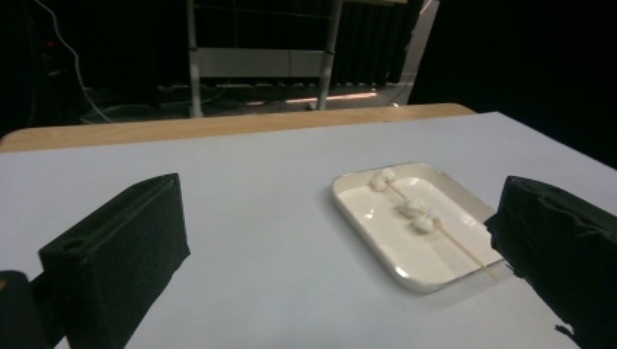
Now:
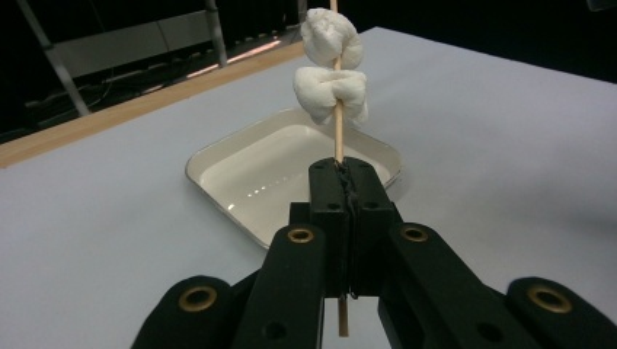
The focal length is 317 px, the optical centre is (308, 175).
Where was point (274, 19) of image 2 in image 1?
[377, 74]
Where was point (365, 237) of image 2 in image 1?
moved
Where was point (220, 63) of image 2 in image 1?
[320, 98]
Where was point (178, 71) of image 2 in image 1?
[280, 95]
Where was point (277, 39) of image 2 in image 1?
[374, 92]
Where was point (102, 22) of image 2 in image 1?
[237, 39]
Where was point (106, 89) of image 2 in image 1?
[219, 92]
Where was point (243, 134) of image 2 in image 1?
[380, 172]
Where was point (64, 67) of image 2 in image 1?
[198, 67]
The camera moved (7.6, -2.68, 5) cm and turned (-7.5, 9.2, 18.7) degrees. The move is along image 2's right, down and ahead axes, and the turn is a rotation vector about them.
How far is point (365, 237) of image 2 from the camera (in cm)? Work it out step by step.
Match in image 1: it moved, so can't triangulate
Estimated depth: about 7.7 cm
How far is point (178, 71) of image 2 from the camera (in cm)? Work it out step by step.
Match in image 1: (280, 95)
Lens distortion: small
Without the rotation = (280, 95) rotated by (7.5, -9.2, -18.7) degrees = (193, 69)
Parallax in x = 193 - 178 = 15 px
Pixels from centre = 193 - 308 = -115 px
Depth = (focal length * move right - pixels from centre * move ahead) / parallax = (317 * 7.6 - (-115) * 5) / 15 = (2409.2 - (-575)) / 15 = 2984.2 / 15 = 198.9 cm
